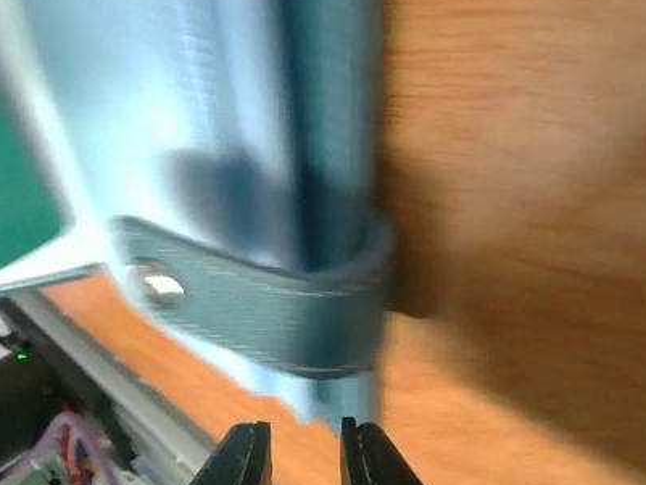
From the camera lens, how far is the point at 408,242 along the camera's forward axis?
92 mm

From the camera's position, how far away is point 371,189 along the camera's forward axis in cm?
8.9

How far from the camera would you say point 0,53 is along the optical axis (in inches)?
4.86

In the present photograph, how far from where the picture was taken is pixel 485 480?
0.357 feet

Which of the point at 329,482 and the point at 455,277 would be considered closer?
the point at 455,277

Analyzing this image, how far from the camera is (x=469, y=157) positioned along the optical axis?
0.248ft

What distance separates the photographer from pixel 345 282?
3.29 inches

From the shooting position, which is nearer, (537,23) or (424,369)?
(537,23)

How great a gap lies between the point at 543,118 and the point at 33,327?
412mm

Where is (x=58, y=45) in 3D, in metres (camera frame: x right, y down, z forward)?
(-0.044, -0.033, 0.103)

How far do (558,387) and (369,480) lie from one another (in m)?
0.029

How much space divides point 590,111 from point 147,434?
0.957ft

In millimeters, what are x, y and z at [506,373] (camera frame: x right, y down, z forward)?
(26, 18, 90)

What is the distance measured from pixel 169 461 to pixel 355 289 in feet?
0.836

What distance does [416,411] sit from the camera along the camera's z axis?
4.49 inches

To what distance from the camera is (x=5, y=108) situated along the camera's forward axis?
0.130 m

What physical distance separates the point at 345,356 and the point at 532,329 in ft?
0.086

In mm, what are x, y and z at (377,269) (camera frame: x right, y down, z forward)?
(7, 4, 86)

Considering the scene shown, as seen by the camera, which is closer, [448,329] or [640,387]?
[640,387]

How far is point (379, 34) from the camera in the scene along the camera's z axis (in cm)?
7.6

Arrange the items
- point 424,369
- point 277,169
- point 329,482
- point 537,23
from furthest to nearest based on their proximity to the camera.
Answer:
point 329,482 → point 424,369 → point 277,169 → point 537,23

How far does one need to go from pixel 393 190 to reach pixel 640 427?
4.2 centimetres

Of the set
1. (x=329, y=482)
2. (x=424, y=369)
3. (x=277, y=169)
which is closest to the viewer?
(x=277, y=169)
